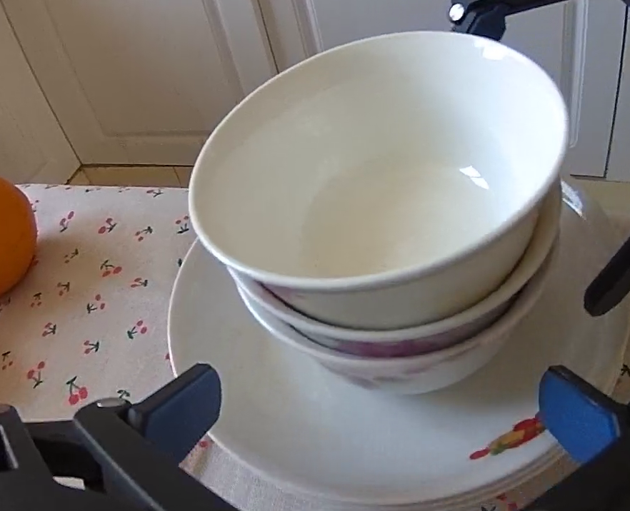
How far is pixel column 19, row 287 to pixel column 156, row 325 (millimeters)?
roughly 128 mm
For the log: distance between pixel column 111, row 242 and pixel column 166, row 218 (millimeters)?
Approximately 39 mm.
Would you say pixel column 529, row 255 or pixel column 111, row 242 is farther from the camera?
Pixel column 111, row 242, I'd say.
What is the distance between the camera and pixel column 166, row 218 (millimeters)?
Around 329 mm.
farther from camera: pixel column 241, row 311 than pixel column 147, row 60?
no
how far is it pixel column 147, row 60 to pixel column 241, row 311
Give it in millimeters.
That's roughly 890 mm.
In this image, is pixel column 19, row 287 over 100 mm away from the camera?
yes
